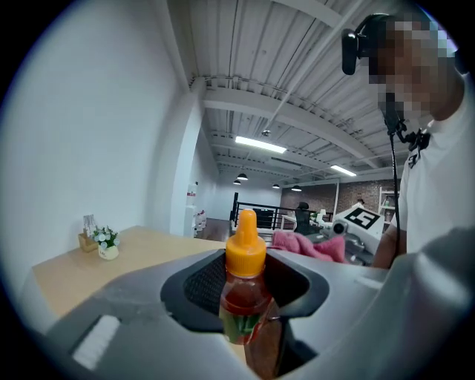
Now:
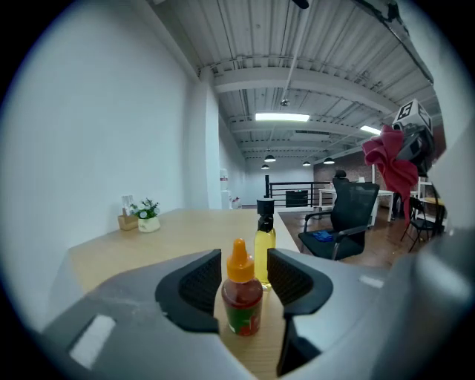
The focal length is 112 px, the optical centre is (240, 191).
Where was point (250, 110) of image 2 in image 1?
[233, 129]
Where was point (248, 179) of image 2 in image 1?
[218, 192]
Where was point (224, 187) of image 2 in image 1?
[190, 202]
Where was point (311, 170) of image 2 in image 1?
[279, 192]
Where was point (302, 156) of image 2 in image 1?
[273, 179]
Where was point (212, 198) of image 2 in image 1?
[175, 216]
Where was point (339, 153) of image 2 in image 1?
[307, 182]
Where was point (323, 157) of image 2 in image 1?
[292, 183]
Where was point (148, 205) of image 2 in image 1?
[108, 234]
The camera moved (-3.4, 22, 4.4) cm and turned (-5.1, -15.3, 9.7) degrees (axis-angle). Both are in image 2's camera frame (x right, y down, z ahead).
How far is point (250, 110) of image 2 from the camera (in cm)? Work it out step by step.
Match in image 1: (233, 129)
Lens distortion: too large to triangulate
Depth by eye ~ 263.4 cm
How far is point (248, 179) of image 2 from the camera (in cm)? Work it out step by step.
Match in image 1: (218, 192)
Lens distortion: small
Corrected for the turn = (218, 192) rotated by (5.1, 15.3, -9.7) degrees = (248, 183)
Shift in y = 183 - 179 = 4 px, too small to triangulate
Depth by eye ~ 471.7 cm
